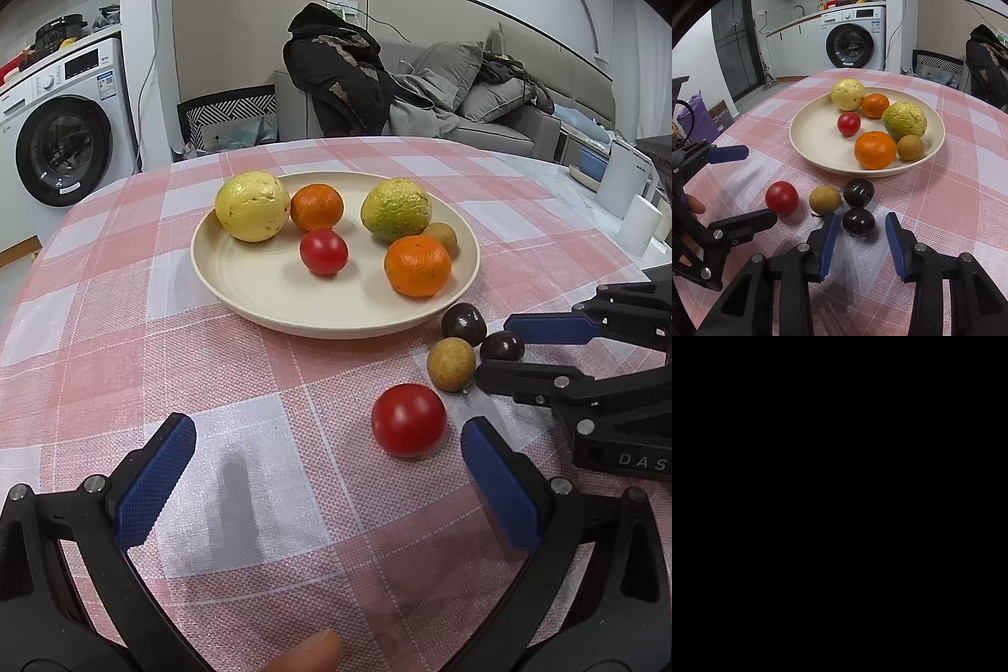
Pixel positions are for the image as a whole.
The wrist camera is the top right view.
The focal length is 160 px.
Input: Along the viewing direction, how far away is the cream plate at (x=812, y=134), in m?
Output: 0.204 m.
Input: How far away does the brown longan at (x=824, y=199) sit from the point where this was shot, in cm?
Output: 12.3 cm.
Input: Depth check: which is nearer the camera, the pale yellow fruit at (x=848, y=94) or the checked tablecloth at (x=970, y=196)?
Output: The checked tablecloth.
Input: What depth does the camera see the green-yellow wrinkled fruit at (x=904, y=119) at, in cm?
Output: 15.4 cm.
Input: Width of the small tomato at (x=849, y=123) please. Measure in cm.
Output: 2.9 cm.
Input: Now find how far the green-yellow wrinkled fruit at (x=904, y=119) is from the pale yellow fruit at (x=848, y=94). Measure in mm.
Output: 99 mm.
